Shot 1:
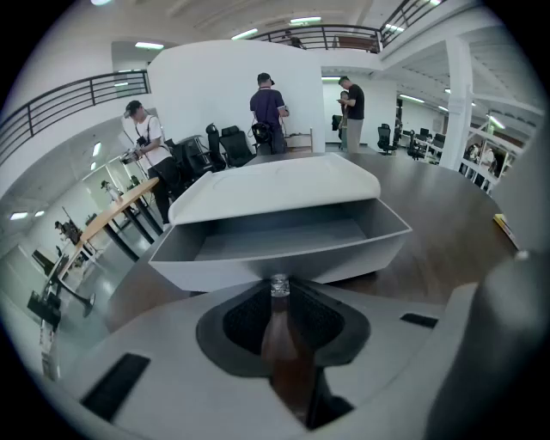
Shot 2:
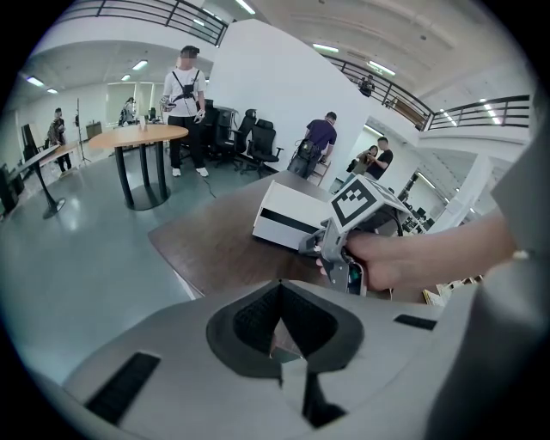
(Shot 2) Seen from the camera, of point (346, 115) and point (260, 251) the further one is point (346, 115).
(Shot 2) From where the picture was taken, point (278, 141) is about 2.5 m away.
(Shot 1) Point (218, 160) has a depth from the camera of 2.2 m.
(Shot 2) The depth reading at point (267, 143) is 2.5 m.
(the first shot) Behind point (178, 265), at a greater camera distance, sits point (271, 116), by 1.3 m.
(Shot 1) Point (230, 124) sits 2.2 m from the camera.
